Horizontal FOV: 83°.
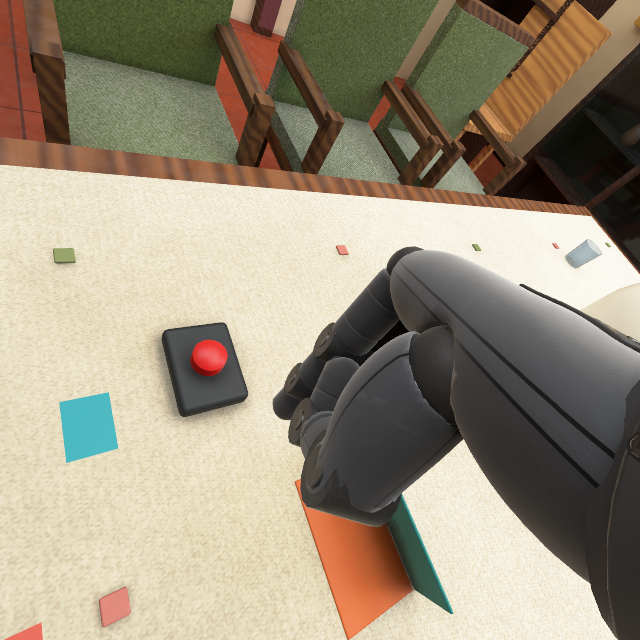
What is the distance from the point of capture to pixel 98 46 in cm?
110.9

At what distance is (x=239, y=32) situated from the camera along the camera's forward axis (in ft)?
8.987

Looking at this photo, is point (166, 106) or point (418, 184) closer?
point (166, 106)

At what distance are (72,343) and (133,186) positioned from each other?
30.1cm

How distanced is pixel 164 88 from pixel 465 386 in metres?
1.483

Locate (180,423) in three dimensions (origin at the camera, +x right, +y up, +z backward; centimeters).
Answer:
(-17.5, -13.0, -45.6)

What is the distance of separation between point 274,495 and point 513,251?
3.375ft

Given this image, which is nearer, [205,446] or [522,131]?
[205,446]

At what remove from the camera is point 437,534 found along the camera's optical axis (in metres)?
0.534

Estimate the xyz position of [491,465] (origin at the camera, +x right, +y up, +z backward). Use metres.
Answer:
(0.031, -0.026, -0.066)

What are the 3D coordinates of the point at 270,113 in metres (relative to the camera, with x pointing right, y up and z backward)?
(-0.142, 0.594, -1.045)

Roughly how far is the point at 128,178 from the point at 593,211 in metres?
3.280

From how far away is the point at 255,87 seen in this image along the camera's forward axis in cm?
107.6

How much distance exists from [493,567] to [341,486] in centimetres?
61.2

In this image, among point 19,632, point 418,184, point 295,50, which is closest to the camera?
point 19,632

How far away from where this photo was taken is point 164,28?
113.1 cm

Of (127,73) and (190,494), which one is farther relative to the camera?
(127,73)

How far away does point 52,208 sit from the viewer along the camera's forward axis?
52.6 cm

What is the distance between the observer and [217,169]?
28.90 inches

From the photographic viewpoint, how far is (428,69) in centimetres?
162.0

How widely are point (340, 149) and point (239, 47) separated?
51.9 cm

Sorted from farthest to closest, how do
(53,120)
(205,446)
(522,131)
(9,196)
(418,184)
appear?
(522,131), (418,184), (53,120), (9,196), (205,446)

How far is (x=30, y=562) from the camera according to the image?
1.112ft
